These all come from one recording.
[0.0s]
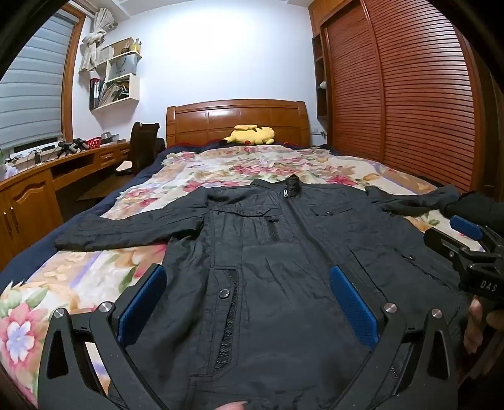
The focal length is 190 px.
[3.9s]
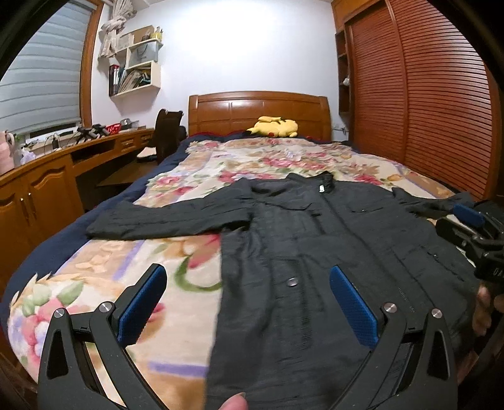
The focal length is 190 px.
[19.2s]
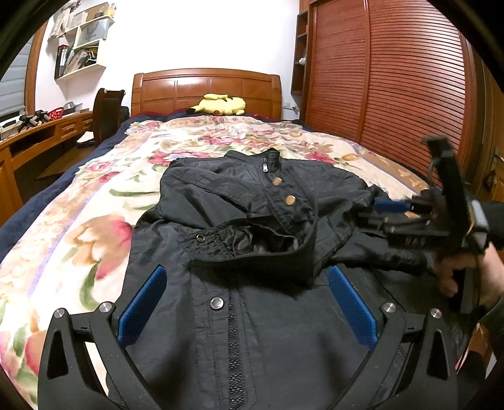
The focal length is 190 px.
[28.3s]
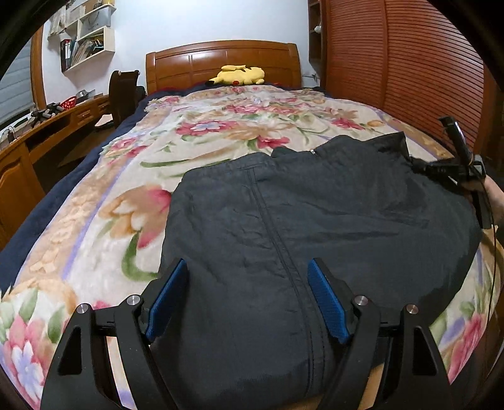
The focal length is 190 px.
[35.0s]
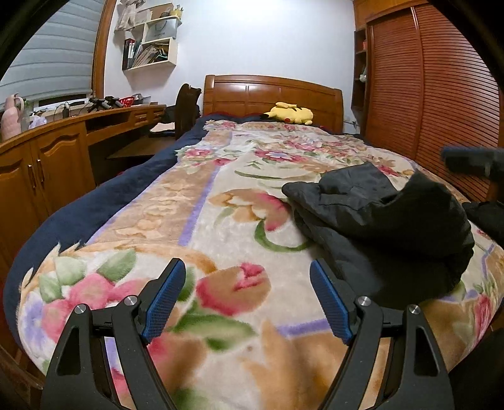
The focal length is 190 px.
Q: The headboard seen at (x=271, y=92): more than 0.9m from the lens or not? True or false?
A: True
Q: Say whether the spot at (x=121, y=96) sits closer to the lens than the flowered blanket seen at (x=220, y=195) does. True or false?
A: False
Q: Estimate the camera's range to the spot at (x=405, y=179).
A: 0.62m
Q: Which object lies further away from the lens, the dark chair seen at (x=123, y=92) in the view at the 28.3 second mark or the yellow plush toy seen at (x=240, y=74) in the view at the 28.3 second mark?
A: The yellow plush toy
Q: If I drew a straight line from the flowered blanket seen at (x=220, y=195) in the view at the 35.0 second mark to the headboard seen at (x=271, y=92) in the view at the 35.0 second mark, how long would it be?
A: 1.62m
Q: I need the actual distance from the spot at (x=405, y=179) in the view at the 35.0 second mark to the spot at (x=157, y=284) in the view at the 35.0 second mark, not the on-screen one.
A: 0.91m
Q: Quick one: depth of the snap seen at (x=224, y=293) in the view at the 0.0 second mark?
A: 0.22m
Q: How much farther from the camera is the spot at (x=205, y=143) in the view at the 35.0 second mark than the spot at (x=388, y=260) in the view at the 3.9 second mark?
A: 0.59m
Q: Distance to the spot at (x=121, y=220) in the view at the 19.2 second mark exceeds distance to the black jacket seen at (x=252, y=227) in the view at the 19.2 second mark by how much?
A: 0.05m
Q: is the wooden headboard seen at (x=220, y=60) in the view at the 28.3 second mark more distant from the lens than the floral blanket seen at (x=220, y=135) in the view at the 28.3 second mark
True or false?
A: True
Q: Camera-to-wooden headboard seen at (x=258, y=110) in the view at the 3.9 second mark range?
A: 1.63m
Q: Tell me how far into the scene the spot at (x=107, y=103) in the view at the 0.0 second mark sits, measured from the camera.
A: 1.32m
